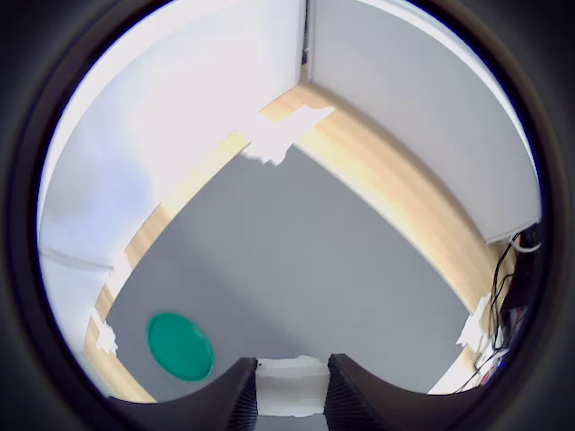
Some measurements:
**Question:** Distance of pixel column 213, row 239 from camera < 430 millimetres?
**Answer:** yes

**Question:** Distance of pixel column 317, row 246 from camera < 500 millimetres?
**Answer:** yes

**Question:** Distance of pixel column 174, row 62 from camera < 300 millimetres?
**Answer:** yes

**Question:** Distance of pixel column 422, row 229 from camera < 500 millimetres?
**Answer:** yes

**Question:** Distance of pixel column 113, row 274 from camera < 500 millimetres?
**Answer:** yes

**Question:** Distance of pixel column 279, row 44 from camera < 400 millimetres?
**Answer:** yes

